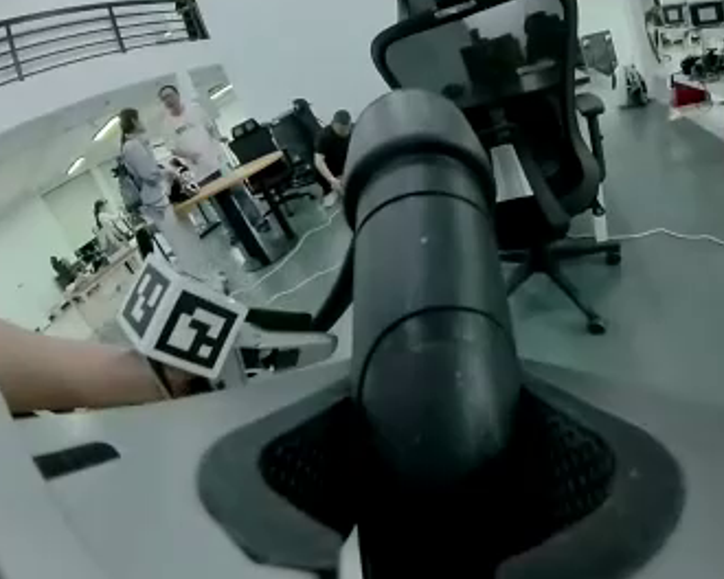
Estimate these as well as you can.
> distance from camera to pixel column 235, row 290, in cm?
276.0cm.
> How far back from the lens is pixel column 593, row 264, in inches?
I'd estimate 46.5in.
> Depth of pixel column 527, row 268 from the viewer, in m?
The camera is 1.169m from pixel column 527, row 268.
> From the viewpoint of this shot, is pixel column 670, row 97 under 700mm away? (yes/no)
No.
